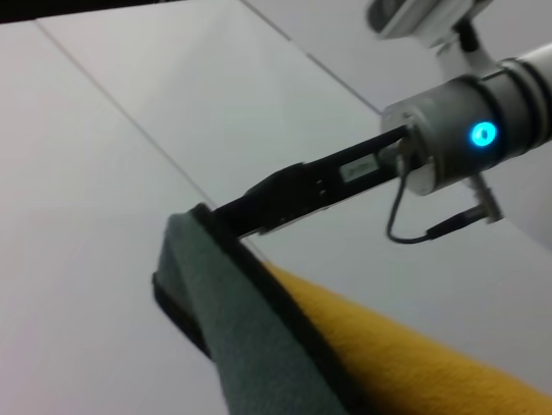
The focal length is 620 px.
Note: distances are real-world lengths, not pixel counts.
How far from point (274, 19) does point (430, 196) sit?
43.4 cm

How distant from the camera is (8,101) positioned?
0.737 metres

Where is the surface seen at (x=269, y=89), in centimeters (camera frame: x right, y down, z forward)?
(-1.0, -17.5, 92.1)

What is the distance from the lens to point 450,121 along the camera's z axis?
1.158 feet

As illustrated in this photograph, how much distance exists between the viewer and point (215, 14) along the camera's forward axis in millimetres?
1036

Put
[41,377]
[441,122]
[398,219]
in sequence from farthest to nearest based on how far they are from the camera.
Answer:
[398,219]
[41,377]
[441,122]

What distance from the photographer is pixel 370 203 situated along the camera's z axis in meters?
0.798

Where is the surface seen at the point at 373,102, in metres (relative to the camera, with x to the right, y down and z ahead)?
(0.152, -0.164, 0.971)

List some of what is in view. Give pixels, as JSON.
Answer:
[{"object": "towel", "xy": [396, 377]}]

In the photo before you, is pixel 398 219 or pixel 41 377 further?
pixel 398 219

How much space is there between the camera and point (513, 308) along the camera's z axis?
73.4 centimetres

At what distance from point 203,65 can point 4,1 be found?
1.666 metres

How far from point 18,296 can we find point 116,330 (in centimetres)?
9.1

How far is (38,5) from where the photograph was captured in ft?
7.683

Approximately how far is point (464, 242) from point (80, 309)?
0.481m

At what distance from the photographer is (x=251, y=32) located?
102.7cm

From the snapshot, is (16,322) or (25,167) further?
(25,167)

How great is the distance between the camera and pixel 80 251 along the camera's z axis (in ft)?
2.004
